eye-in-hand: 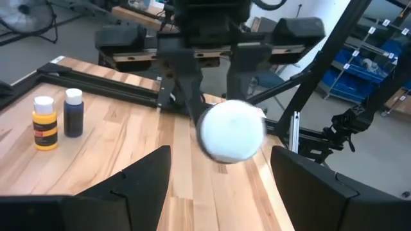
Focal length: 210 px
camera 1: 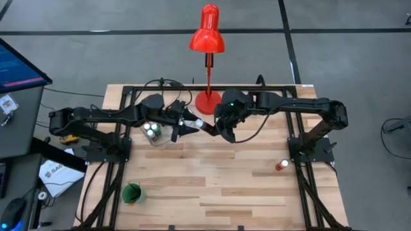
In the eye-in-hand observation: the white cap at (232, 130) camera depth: 9 centimetres
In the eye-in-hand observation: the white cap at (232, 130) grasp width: 3 centimetres
